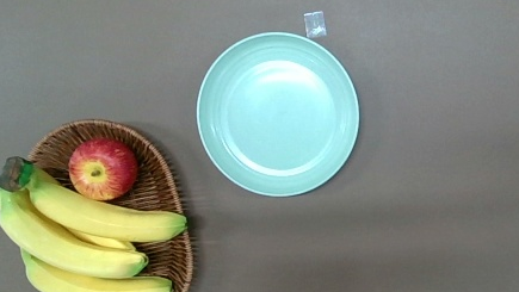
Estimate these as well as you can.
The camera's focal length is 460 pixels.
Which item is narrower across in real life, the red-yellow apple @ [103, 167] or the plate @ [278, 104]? The red-yellow apple.
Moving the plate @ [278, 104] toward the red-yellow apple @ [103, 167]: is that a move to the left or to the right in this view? Left.
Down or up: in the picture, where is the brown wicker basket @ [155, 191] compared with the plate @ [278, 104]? Down.
